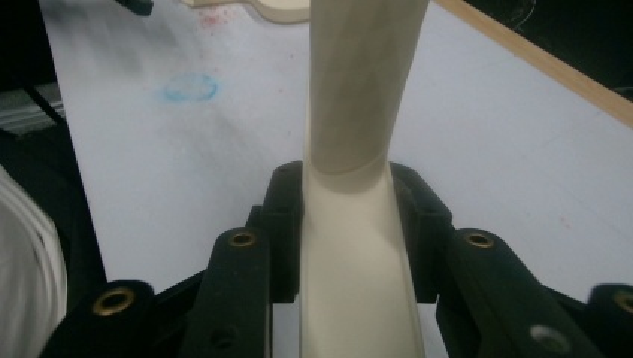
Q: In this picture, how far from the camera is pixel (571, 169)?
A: 11.7 in
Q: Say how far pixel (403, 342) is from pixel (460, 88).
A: 13.7 in
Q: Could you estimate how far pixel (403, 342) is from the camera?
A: 2.7 in
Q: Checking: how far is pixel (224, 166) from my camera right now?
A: 10.1 in
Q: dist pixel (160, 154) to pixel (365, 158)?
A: 8.4 in
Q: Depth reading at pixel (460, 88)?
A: 14.1 in
